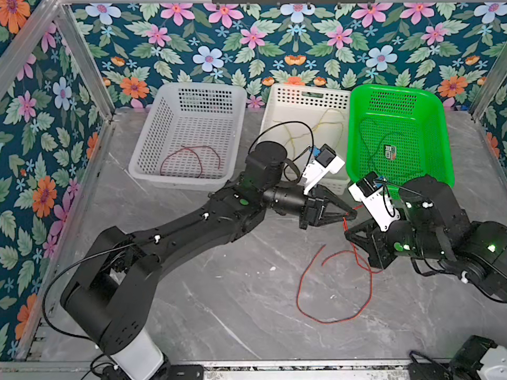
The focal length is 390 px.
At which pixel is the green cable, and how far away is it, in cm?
(370, 154), 110.5 cm
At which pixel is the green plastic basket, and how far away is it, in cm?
(400, 134), 115.8 cm
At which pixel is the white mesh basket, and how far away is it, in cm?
(192, 133), 115.6 cm
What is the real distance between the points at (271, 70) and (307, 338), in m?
0.72
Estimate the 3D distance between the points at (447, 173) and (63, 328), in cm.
95.5
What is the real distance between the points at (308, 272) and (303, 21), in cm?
63.7
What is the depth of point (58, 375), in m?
0.78
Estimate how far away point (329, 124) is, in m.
1.18
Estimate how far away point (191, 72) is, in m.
1.15
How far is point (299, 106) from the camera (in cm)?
120.7
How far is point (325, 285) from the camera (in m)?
0.88
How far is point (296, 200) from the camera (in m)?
0.69
